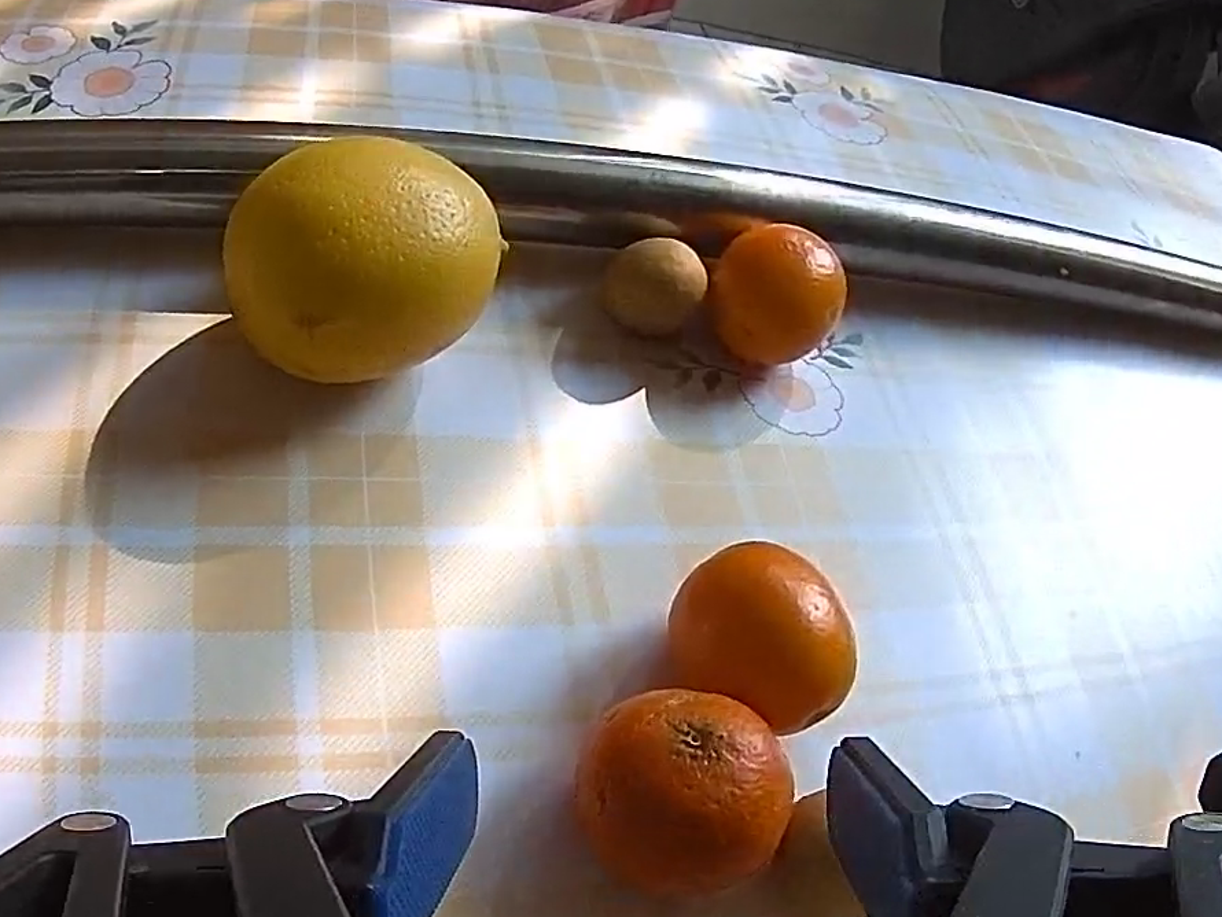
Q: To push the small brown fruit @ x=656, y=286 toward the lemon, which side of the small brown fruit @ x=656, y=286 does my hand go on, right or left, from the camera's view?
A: right
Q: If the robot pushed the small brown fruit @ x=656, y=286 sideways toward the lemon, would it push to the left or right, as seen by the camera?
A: left
